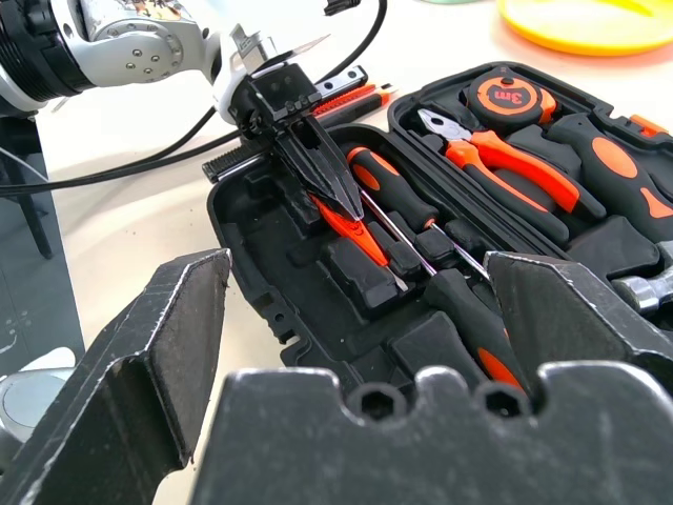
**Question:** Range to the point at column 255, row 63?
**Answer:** ~24.6 centimetres

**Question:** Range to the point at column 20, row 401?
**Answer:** ~33.9 centimetres

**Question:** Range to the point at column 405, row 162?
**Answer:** ~29.1 centimetres

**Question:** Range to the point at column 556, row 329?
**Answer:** ~7.5 centimetres

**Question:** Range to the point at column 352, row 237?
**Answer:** ~25.5 centimetres

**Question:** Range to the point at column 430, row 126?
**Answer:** ~31.2 centimetres

